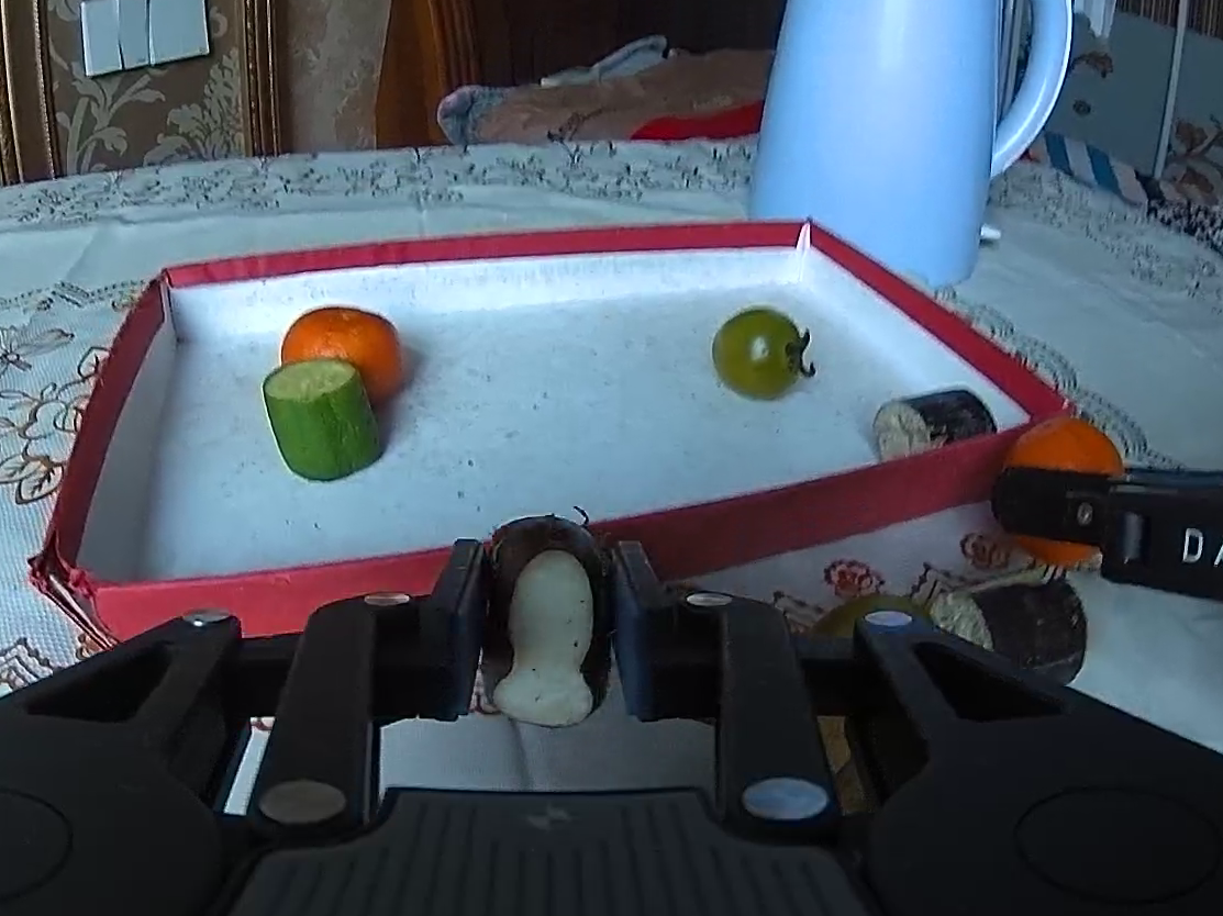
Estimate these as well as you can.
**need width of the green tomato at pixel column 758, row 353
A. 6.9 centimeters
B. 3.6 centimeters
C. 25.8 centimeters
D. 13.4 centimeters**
B

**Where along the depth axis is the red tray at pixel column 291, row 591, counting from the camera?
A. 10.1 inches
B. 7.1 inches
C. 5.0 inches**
B

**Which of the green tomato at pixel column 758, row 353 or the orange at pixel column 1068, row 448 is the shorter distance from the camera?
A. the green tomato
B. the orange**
B

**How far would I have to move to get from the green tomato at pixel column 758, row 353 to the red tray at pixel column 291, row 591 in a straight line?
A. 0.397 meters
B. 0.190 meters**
B

